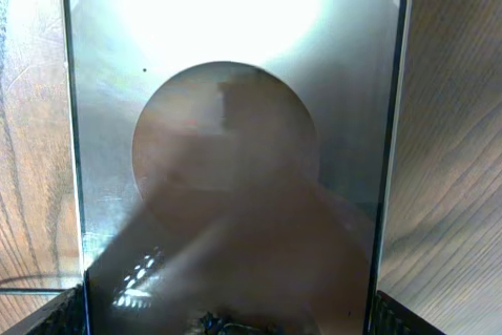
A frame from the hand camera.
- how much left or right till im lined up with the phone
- 0.4 in to the left
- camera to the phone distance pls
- 3.3 in
